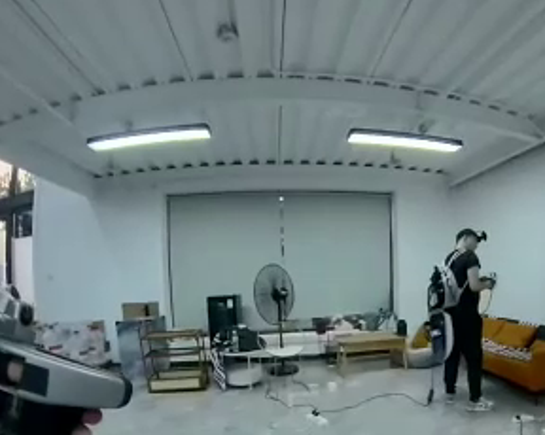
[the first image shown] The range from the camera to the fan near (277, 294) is 3.71 m.
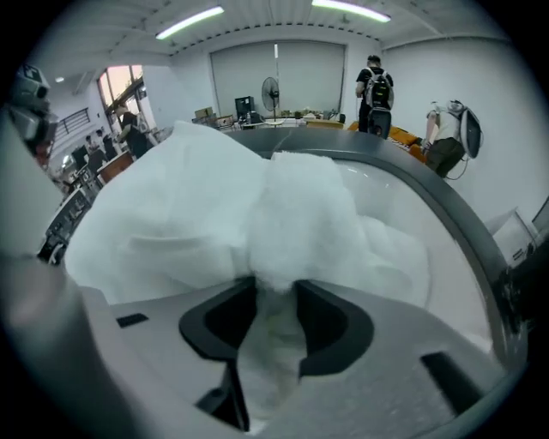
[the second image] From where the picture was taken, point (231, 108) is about 3.15 m away.
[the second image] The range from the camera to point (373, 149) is 0.18 m.
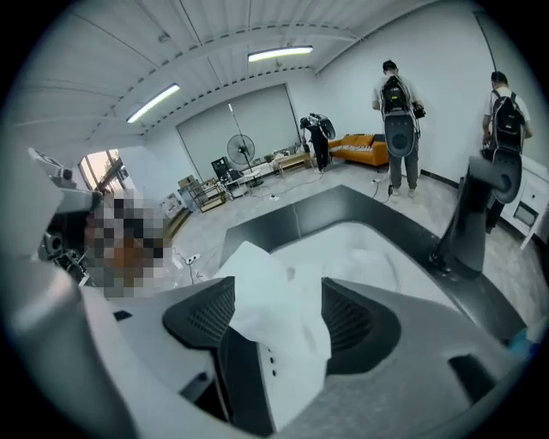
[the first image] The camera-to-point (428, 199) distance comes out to 4.29 m.
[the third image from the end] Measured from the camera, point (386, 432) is 1.62 m away.
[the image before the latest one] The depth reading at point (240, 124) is 2.58 m.
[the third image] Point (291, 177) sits 3.21 m from the camera.
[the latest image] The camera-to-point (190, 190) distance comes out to 3.00 m.
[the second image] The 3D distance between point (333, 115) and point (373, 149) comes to 4.08 m.
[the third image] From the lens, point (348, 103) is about 2.37 m away.
